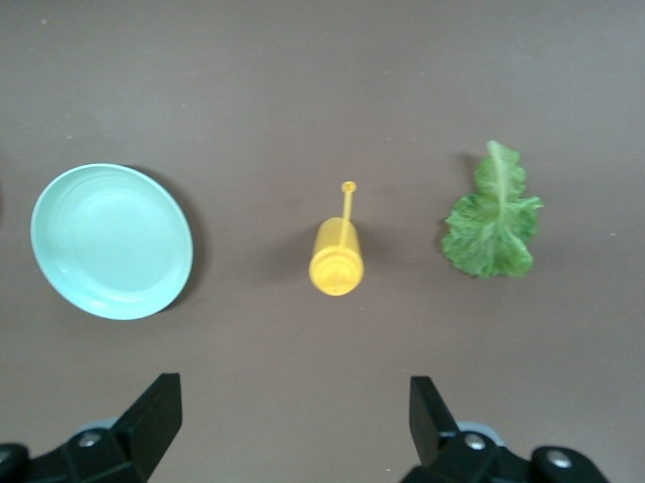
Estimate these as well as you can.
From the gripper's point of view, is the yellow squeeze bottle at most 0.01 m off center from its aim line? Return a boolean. false
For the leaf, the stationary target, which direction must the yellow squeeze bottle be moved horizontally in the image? right
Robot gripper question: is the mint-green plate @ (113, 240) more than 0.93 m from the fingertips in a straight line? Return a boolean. false
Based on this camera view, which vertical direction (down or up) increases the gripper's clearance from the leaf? down
